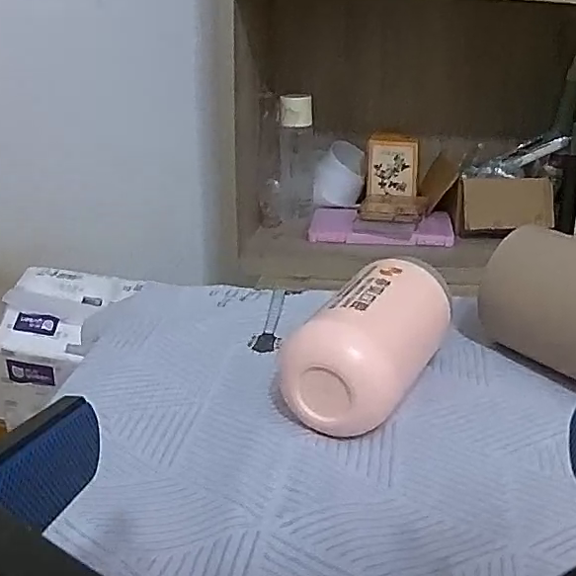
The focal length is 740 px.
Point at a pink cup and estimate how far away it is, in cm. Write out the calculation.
Position in the image: (358, 355)
Endpoints: (328, 303), (408, 390)
Span in the image = sqrt((408 - 328)^2 + (390 - 303)^2) = 118 px
Real span ≈ 5.7 cm
Distance = focal length * real span / span in the image = 740 * 5.7 / 118 = 35.7 cm
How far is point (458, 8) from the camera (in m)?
0.98
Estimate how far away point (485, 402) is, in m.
0.38
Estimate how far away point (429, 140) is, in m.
1.03
